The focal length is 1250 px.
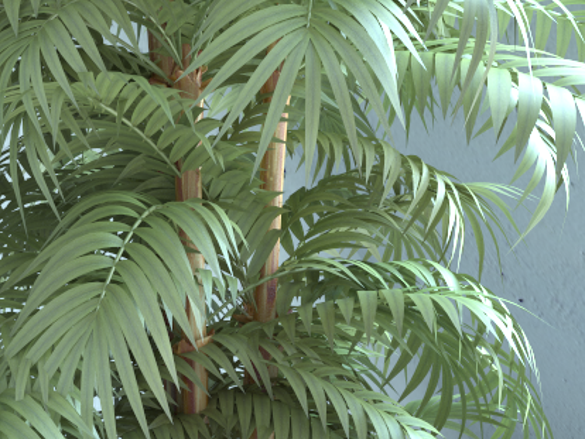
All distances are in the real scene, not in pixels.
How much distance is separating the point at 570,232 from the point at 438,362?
110cm

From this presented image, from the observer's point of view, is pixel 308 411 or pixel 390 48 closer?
pixel 390 48

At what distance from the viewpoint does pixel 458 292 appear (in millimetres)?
1160

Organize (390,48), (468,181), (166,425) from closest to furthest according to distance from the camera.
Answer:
1. (390,48)
2. (166,425)
3. (468,181)

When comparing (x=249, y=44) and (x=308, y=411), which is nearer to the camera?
(x=249, y=44)

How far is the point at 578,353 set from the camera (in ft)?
8.56

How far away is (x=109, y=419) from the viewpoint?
3.07 ft

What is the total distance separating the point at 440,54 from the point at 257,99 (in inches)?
10.3

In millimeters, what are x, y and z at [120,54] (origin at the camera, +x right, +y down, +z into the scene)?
(-159, -154, 1154)

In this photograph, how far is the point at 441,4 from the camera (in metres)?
0.82

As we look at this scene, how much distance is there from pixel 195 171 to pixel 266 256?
122 mm

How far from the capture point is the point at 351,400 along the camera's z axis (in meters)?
1.14

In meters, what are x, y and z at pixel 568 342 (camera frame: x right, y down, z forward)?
(0.55, 0.24, 2.60)

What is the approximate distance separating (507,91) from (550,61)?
8 cm

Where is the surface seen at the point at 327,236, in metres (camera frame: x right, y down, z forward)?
(0.04, 0.02, 1.35)

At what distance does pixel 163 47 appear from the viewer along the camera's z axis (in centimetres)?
118

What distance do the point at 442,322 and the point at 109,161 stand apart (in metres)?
0.38

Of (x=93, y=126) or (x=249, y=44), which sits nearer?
(x=249, y=44)

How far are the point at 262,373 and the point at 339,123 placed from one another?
1.44ft

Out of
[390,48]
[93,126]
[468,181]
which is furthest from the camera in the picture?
[468,181]

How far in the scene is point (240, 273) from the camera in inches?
49.0

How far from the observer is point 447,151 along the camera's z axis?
7.94 feet

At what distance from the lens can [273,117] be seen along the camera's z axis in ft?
2.73
